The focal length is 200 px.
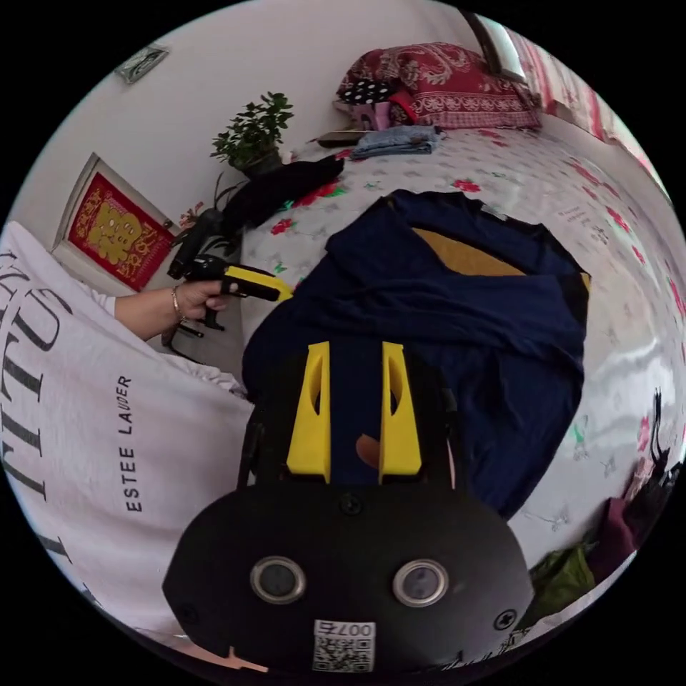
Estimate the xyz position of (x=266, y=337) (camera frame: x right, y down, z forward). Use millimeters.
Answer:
(-167, -26, 410)

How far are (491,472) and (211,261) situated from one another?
0.522 metres

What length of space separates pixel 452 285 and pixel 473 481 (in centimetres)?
31.6

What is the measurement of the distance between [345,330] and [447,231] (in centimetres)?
32.0

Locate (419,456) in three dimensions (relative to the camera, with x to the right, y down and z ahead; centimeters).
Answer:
(2.6, 3.7, 6.0)

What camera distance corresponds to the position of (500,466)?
0.200m

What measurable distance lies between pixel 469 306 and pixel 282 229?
59.2 cm

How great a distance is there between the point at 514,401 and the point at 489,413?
0.150ft

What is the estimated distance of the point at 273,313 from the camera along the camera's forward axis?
42.9cm

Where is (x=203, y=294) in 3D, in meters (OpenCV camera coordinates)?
(-0.227, -0.090, 0.270)

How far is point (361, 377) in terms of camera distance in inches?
12.41

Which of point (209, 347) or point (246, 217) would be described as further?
point (209, 347)

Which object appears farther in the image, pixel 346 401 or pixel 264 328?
pixel 264 328

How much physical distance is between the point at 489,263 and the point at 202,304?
0.533m

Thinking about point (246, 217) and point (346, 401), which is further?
point (246, 217)

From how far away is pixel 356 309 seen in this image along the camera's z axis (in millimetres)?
359

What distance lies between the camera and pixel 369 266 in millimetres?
380

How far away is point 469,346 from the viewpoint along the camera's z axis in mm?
272

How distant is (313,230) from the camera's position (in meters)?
0.514

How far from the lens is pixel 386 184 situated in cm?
50.0

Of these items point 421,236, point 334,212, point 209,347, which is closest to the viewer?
point 421,236

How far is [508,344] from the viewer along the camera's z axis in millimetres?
253

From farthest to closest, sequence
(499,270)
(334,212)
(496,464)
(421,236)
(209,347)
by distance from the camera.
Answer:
1. (209,347)
2. (334,212)
3. (421,236)
4. (499,270)
5. (496,464)
